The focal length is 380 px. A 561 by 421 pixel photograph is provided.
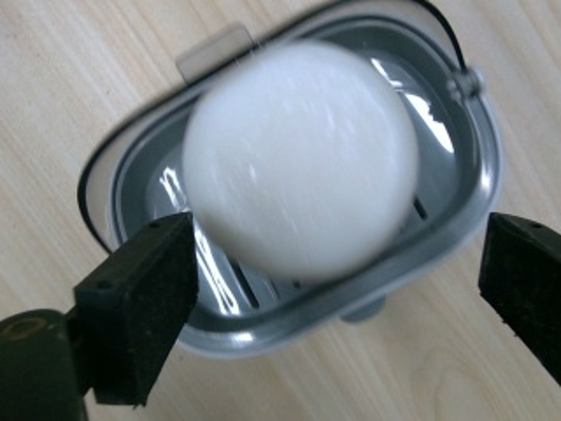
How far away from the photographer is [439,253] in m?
0.165

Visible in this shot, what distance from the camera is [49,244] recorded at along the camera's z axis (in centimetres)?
17.6

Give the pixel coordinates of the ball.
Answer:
[300, 158]

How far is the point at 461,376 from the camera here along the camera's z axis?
176mm

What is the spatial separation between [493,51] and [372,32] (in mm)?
52

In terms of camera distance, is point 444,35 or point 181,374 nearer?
point 444,35

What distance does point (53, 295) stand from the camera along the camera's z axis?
0.180 m

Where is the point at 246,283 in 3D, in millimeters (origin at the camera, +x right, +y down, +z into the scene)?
(-15, 33, 172)

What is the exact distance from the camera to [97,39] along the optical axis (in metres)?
0.161

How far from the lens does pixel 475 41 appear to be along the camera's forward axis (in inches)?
6.02

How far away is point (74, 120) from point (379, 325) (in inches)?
6.38

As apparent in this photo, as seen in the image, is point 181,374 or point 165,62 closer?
point 165,62

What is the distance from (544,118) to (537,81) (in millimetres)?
16

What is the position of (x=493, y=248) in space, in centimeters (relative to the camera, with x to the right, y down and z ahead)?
(5.2, 0.9, 8.9)

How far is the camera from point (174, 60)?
16.1 cm

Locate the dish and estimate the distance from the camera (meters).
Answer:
[461,211], 0.161 meters

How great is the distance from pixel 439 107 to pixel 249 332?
0.129 metres

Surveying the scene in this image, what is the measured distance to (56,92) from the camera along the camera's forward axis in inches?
6.51
